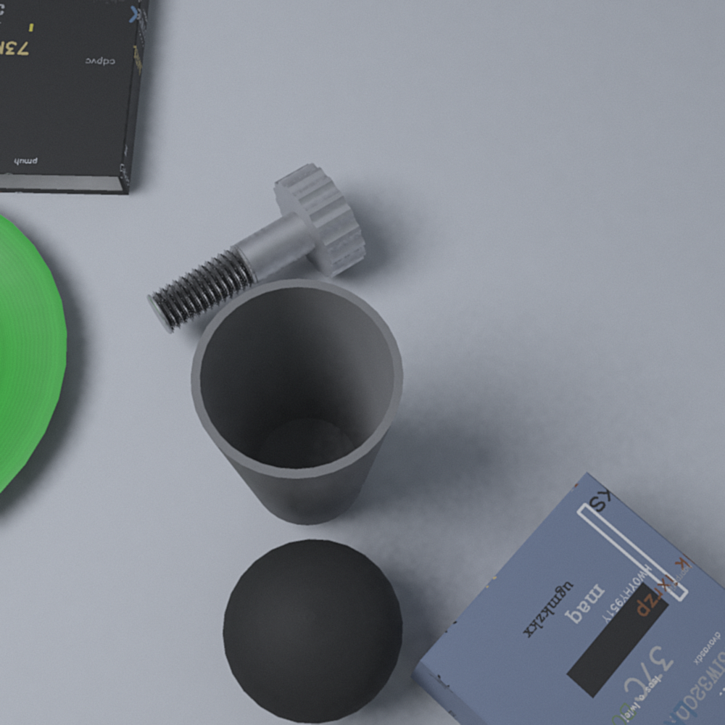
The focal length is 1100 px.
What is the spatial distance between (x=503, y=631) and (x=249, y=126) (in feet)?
0.89

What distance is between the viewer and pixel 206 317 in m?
0.49

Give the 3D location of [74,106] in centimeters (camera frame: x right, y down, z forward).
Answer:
(-13.3, -11.8, 50.6)

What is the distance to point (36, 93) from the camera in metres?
0.51

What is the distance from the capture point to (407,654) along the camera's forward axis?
17.21 inches

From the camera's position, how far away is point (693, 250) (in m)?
0.50

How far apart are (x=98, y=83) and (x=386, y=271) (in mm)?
161

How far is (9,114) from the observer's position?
0.50m

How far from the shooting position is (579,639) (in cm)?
37.9

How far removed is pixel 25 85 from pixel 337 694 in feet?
1.03

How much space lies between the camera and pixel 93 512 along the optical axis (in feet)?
1.50

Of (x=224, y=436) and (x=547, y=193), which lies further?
(x=547, y=193)

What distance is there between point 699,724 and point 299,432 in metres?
0.19

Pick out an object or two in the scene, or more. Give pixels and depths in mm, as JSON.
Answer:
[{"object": "bolt", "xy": [271, 248], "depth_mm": 464}]

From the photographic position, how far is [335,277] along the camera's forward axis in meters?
0.50

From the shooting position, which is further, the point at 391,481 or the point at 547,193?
the point at 547,193

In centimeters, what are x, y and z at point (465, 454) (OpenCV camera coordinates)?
(4.4, 3.9, 46.7)

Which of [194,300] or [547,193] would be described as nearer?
[194,300]
